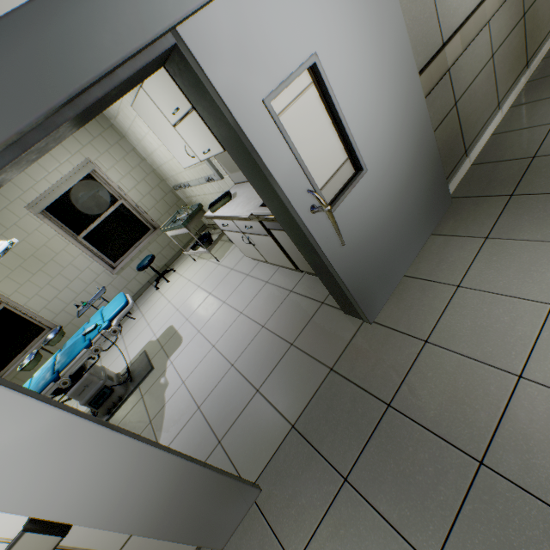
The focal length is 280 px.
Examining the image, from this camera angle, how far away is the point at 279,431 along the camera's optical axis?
2.04 meters

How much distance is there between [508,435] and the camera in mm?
1352

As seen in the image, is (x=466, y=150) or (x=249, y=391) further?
(x=466, y=150)

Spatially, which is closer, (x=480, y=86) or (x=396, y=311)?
(x=396, y=311)

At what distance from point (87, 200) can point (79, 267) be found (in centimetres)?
129

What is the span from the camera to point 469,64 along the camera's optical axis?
8.15ft

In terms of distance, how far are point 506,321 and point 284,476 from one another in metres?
1.71

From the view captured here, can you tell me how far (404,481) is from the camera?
1456mm

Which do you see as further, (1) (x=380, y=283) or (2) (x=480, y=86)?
(2) (x=480, y=86)

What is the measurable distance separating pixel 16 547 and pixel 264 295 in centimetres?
254

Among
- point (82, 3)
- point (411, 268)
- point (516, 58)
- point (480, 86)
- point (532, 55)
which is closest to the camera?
point (82, 3)

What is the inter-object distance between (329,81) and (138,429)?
3589mm

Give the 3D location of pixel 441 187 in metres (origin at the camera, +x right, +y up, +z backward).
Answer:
(1.47, 0.77, -2.43)

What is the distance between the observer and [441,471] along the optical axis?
4.60ft

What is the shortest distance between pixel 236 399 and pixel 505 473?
73.8 inches

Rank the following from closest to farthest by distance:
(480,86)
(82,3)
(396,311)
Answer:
(82,3) < (396,311) < (480,86)

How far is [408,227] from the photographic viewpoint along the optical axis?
2.25 metres

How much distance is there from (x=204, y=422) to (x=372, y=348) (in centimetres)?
165

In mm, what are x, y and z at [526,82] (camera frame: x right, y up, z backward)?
(2924, 2244, -3199)

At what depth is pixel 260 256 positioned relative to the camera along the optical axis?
11.8 feet

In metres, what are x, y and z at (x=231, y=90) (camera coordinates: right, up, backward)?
(-0.20, 0.83, -1.25)

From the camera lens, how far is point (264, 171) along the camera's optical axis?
147 cm

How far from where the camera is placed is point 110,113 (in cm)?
477
